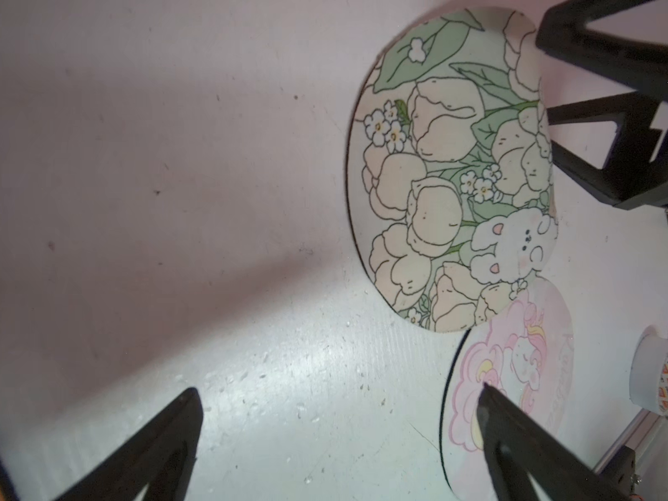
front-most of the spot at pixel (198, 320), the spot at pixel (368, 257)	spot at pixel (198, 320)
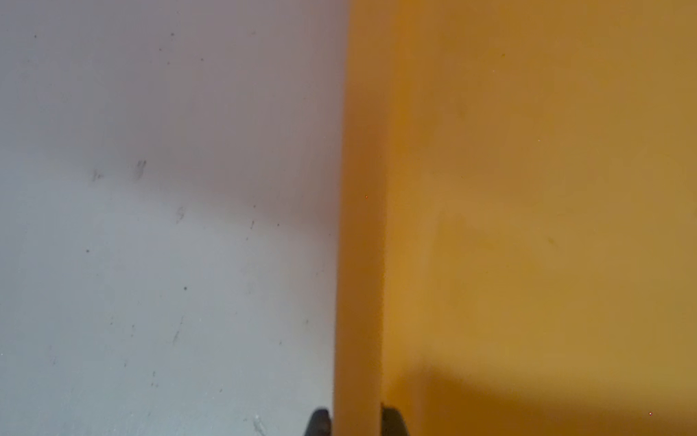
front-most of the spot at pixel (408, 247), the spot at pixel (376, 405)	spot at pixel (376, 405)
